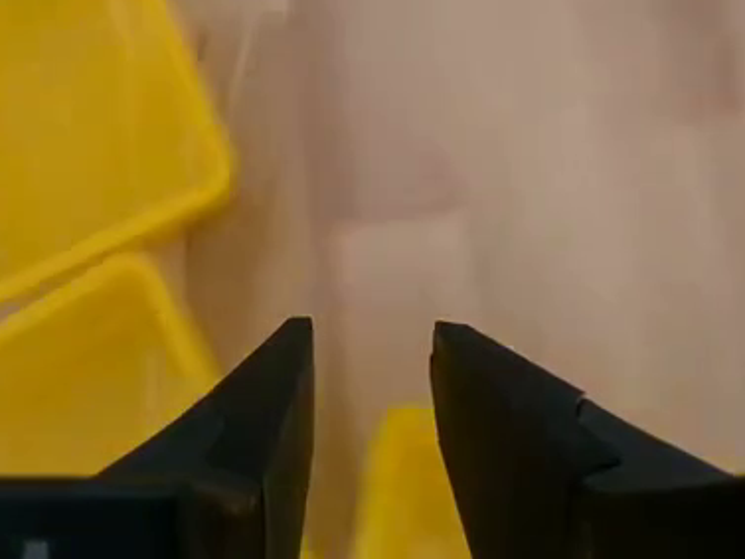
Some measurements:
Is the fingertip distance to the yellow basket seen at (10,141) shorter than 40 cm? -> Yes
